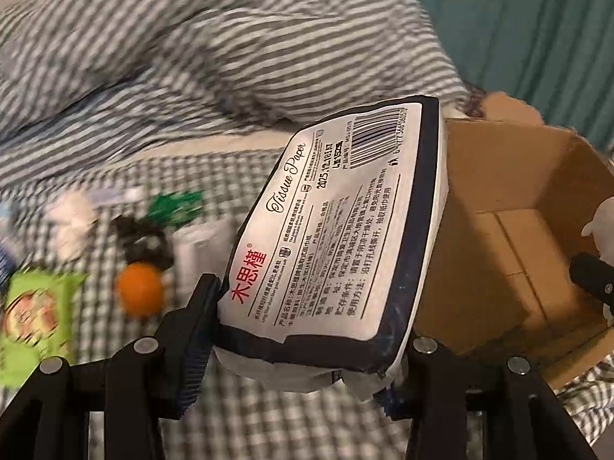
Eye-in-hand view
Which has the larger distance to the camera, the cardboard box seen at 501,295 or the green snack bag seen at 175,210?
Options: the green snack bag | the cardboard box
the green snack bag
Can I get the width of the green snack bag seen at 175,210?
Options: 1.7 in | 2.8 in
1.7 in
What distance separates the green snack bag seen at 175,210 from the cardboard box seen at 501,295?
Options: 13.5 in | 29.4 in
13.5 in
